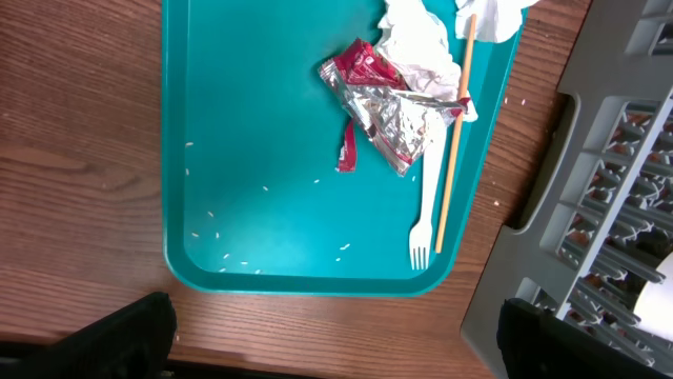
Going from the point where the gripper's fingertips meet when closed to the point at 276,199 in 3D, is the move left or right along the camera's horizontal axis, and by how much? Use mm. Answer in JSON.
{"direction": "left", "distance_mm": 60}

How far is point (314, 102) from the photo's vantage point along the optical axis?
12.21 inches

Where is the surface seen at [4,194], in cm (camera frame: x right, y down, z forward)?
(-28.8, 0.3, 29.3)

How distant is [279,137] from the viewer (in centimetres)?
31.5

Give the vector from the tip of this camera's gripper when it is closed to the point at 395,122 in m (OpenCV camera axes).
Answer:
(0.051, -0.093, 0.204)

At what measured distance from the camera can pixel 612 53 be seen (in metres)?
0.304

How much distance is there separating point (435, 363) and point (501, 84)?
0.361 m

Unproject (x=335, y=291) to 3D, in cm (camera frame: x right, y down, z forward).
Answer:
(-0.2, 10.9, 37.0)

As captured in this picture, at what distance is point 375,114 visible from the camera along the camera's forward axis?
0.953ft

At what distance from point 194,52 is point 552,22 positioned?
333mm

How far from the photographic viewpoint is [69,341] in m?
0.064

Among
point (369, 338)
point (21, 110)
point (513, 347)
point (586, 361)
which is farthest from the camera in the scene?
point (369, 338)

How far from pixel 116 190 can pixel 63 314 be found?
0.486 ft

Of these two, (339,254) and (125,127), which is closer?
(125,127)

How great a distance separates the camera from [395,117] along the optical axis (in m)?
0.297

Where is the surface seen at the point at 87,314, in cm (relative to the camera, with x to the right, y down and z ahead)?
(-25.5, 12.6, 34.4)

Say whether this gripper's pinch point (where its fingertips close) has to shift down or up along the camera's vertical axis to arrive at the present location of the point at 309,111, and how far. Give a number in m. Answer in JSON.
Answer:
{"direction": "up", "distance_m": 0.106}

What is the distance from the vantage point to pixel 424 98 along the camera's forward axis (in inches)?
11.52

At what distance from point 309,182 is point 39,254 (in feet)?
0.853

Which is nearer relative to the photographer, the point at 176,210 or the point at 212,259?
the point at 176,210

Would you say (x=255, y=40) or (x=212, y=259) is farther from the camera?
(x=212, y=259)

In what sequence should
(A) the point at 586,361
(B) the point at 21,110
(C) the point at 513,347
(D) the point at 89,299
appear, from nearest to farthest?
(A) the point at 586,361
(C) the point at 513,347
(B) the point at 21,110
(D) the point at 89,299

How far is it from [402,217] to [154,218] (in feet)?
0.810

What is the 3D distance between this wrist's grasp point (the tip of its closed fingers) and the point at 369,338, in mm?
362

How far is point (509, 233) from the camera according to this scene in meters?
0.386

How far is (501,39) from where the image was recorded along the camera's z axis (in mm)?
283

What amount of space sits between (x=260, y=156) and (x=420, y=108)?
0.492 feet
